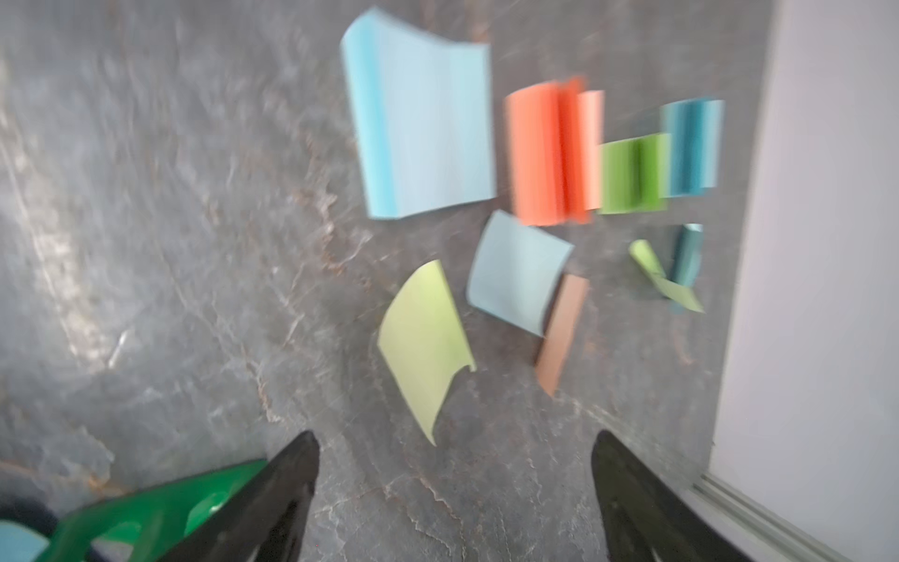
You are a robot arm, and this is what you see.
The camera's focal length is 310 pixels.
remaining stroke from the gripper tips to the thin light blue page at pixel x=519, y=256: 6 inches
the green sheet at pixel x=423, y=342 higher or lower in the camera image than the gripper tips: Higher
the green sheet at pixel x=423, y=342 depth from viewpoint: 8 inches
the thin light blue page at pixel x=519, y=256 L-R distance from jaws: Right by 2 inches
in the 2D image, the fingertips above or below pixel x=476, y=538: Above
